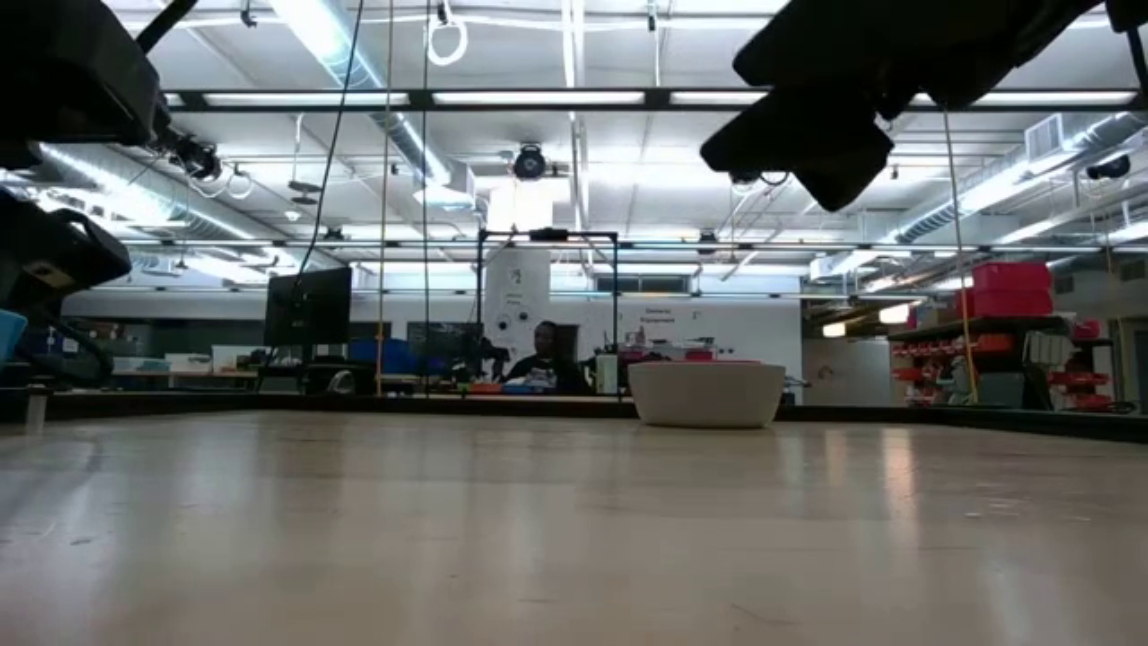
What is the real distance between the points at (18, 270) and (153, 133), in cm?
9.8
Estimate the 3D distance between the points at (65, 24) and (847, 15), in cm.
25.4
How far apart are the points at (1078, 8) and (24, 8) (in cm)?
36.5
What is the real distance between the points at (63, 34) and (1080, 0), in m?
0.349
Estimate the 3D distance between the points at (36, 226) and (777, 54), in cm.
27.6
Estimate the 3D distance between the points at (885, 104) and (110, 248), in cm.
34.5
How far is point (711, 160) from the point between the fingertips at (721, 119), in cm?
2.0
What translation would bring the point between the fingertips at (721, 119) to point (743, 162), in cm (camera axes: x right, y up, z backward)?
1.2, -0.9, -1.9
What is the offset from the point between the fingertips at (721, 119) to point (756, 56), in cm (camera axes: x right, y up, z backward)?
0.4, 1.0, 2.3
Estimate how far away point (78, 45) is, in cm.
20.1
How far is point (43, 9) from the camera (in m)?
0.200
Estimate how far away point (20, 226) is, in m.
0.221
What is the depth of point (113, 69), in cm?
21.6
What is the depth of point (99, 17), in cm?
21.0
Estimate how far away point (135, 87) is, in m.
0.229
